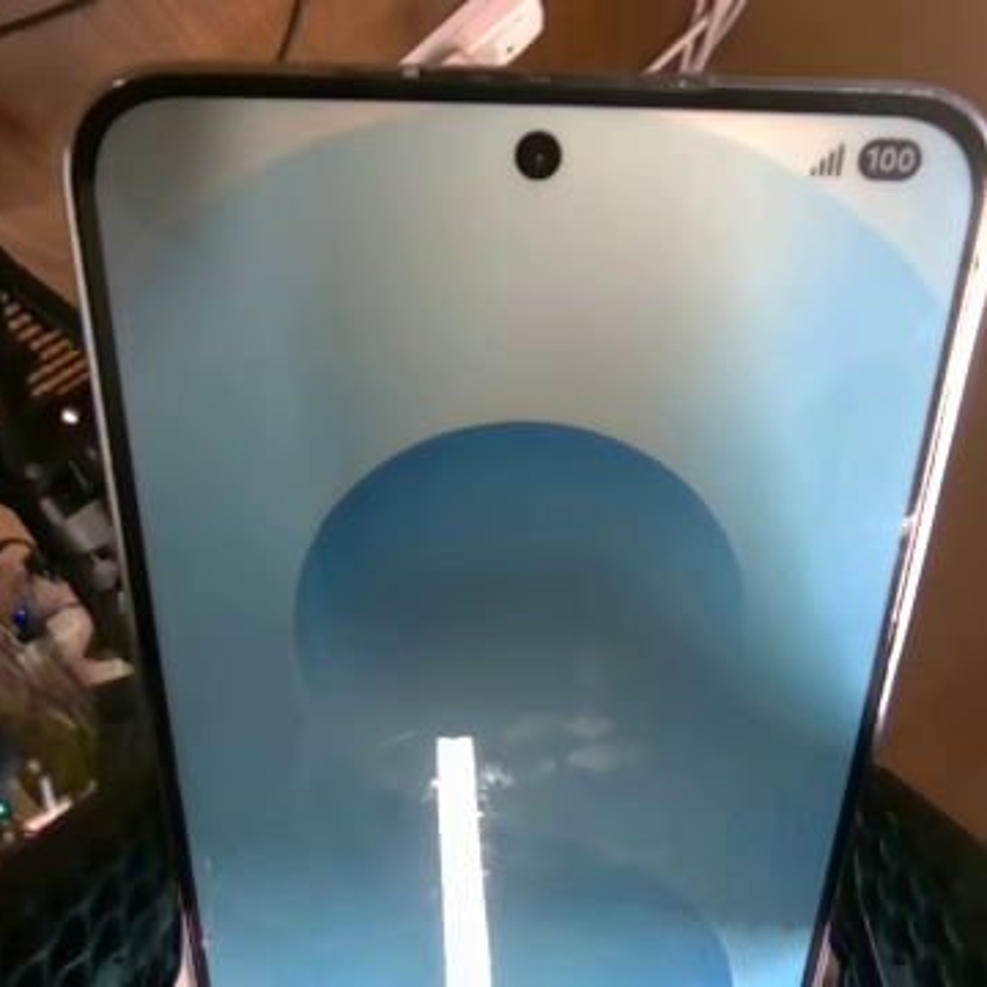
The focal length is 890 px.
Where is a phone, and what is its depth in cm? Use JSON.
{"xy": [535, 327], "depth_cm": 7.2}
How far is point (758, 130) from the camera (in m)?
0.068
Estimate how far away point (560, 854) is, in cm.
9.2
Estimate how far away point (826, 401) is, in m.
0.075
